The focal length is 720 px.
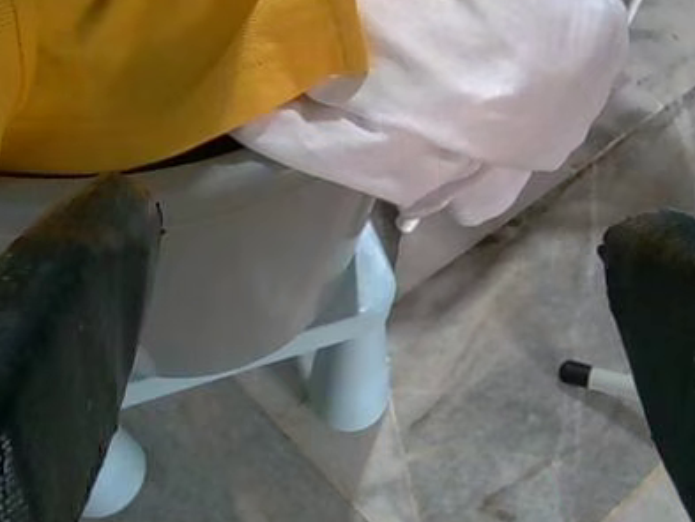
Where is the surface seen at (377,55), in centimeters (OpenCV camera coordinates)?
(1.0, -6.5, 22.4)

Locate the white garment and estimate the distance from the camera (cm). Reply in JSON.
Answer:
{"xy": [467, 39], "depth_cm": 23.5}

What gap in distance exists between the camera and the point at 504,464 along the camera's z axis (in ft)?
2.611

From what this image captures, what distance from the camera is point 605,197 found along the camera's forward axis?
0.949 metres

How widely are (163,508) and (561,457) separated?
1.385 feet

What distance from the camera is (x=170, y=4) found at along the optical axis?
0.209m

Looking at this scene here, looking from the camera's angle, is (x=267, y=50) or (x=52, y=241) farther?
(x=267, y=50)

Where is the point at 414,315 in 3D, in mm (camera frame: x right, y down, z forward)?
(78, 64, 858)

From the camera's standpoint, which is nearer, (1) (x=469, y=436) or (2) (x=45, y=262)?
(2) (x=45, y=262)

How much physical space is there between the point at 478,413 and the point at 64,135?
2.228 ft

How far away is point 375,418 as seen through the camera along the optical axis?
787 millimetres

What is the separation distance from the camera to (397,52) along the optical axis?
0.227 metres

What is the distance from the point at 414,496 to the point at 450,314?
20.8 centimetres

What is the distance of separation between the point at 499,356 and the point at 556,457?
0.396 ft

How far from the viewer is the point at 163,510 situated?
742 mm

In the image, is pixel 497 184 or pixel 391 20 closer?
pixel 391 20

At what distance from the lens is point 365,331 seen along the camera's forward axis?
0.576 m

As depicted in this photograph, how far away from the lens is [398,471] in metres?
0.783
